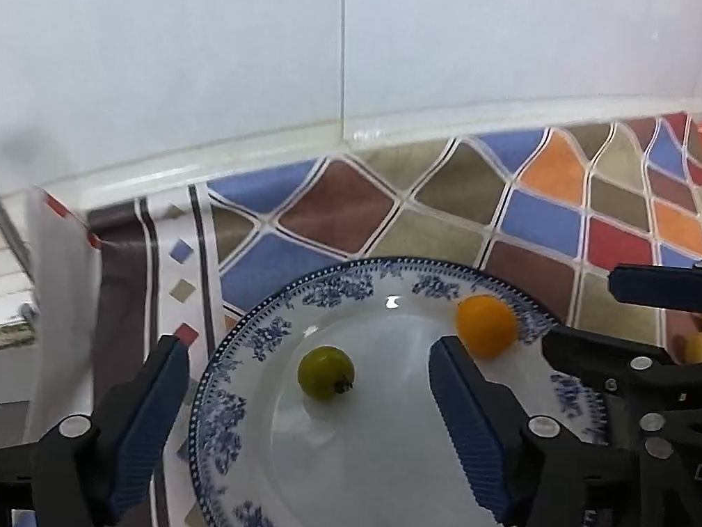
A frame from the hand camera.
Question: The blue-rimmed plate at (342, 508) needs to end up where the big yellow-green fruit at (327, 373) is; how far left/right, up/down and forward/back should it go by the camera's axes? Roughly is fine.
Answer: 0 inches left, 2 inches up and 1 inch forward

Question: With the gripper camera view in mind, would the big yellow-green fruit at (327, 373) be wider than 2 inches? Reply YES or NO.
Answer: NO

